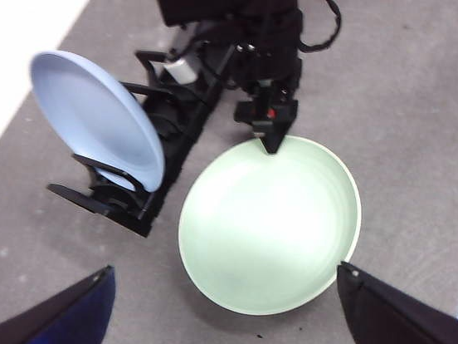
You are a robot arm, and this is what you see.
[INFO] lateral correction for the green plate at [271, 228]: right
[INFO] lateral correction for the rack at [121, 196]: left
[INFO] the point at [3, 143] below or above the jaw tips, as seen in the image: above
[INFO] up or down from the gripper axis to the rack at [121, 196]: down
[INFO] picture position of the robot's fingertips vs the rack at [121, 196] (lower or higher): lower
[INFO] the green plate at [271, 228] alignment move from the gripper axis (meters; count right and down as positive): 0.049, 0.104
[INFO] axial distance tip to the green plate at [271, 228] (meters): 0.263
